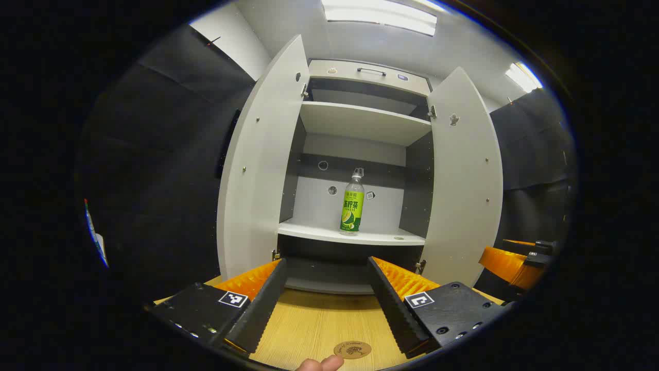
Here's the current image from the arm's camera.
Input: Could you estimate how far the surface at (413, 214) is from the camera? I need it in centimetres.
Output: 57.7 cm or so.
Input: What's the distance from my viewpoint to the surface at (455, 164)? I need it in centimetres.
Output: Maybe 34.1 cm.
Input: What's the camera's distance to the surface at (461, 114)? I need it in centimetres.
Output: 29.2 cm or so.
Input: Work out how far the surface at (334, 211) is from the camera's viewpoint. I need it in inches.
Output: Roughly 27.3 in.
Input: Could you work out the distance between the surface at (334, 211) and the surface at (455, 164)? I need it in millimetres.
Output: 504 mm or so.
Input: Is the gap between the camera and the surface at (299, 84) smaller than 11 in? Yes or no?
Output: No.
